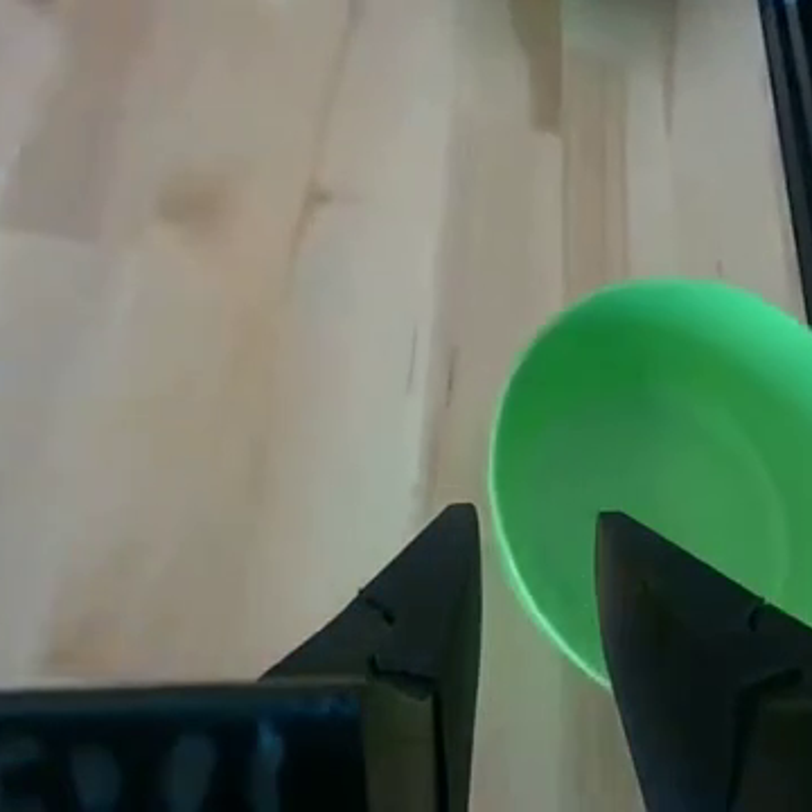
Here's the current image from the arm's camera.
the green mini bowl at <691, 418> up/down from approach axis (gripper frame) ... Down 0.03 meters
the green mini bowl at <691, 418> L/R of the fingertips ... Right
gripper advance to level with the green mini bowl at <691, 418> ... 0.13 meters
